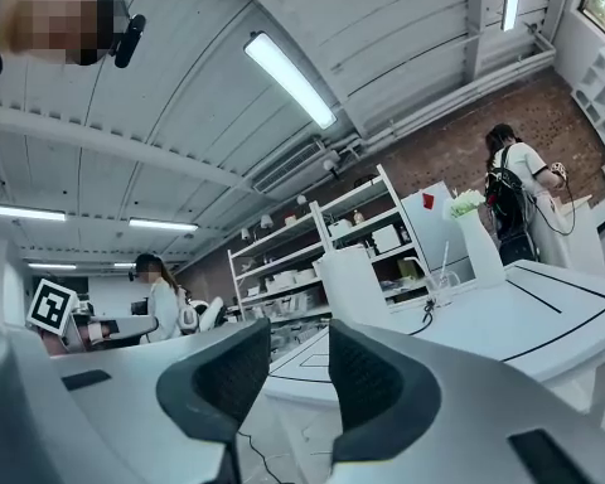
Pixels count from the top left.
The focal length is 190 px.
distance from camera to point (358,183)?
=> 229.3 centimetres.
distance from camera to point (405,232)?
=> 209.2 centimetres.
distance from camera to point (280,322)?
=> 305.9 centimetres.
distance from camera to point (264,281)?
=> 361.2 centimetres.
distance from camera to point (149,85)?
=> 110.5 centimetres.
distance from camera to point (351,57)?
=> 147.4 centimetres.
